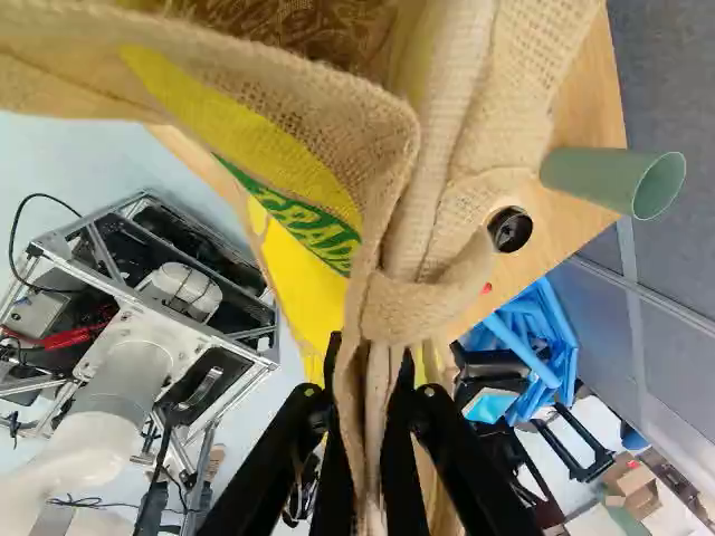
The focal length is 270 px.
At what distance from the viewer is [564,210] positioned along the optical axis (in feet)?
1.711

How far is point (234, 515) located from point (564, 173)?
1.792ft

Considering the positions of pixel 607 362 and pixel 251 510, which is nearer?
pixel 251 510

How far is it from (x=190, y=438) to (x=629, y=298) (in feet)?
4.710

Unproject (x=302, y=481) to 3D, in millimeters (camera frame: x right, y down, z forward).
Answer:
(-412, 1328, 1730)

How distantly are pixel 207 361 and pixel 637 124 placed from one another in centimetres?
107.9

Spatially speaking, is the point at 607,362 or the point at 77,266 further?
the point at 607,362

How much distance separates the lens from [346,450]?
99mm

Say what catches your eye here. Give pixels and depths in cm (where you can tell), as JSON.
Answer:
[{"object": "bag", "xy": [303, 217]}, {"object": "green cup", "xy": [609, 179], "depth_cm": 35.4}]

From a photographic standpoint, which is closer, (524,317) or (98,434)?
(98,434)

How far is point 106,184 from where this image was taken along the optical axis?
835 millimetres

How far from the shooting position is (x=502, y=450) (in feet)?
6.139

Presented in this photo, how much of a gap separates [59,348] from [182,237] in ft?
1.523

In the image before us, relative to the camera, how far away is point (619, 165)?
1.131 feet

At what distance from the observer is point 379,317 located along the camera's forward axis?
113 mm

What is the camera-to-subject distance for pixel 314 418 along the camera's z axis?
122 mm

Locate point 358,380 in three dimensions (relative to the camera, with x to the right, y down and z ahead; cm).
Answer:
(-0.4, 4.6, 12.1)

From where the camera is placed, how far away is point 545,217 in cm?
51.7
